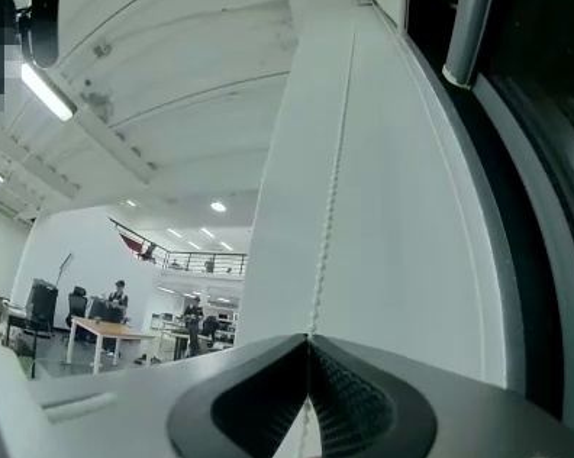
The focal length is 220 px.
Q1. Say which is more distant from the camera: point x=355, y=126 or point x=150, y=139.
A1. point x=150, y=139

Q2. Of the two, point x=251, y=277 and point x=186, y=107, which is closest to the camera?
A2. point x=251, y=277

Q3. Less than 39 cm from the camera: is that where point x=322, y=280 is?
A3. yes

Q4. What's the length of the vector from point x=150, y=139 to point x=251, y=277? In centimetres, please.
A4. 207.6

Q5. Roughly how far is point x=186, y=107 from point x=355, y=126 in the actual scene? In centimetres, please.
A5. 158.5

Q6. How much distance separates the camera from point x=242, y=428? In centimetres, please.
A6. 6.3

Q7. Roughly how far is point x=384, y=376 from point x=322, y=280 in the actual scene? In centimetres, please.
A7. 11.7

